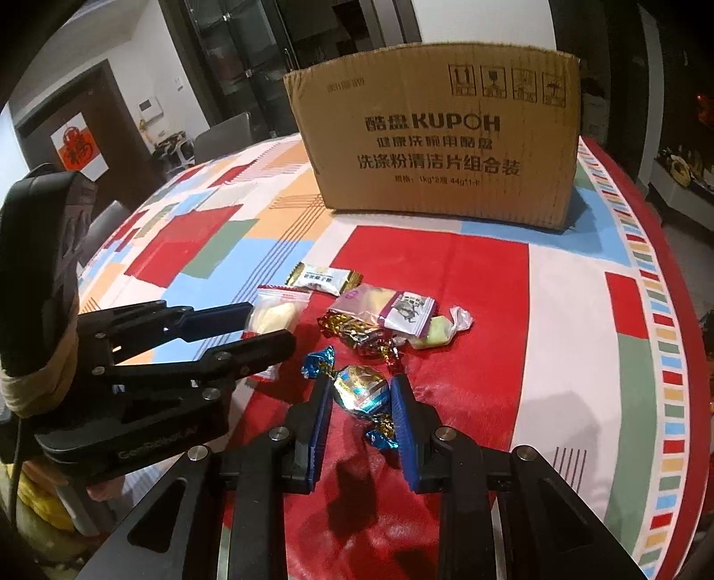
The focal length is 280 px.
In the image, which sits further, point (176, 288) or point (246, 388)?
point (176, 288)

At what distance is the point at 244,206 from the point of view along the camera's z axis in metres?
0.359

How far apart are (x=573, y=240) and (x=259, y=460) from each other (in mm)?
261

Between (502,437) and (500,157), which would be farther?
(500,157)

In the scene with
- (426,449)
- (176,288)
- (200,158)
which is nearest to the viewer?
(426,449)

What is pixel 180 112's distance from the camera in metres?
1.371

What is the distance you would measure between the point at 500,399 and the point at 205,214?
479 millimetres

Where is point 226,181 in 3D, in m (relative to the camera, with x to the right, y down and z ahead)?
(-0.286, -0.268, 0.491)

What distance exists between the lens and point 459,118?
15.0cm

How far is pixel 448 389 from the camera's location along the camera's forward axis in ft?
0.457

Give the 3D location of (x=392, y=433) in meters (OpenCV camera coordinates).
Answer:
(0.013, 0.055, 0.110)

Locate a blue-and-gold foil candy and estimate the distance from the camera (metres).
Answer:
[359,390], 0.113 metres

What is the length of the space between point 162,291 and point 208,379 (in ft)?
0.870

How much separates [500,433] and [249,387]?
15.6cm

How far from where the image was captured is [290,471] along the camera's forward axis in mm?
66

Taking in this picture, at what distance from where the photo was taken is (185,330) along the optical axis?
0.140 meters

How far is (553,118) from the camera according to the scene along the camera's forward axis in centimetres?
11.6

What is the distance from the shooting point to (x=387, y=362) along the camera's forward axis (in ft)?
0.507
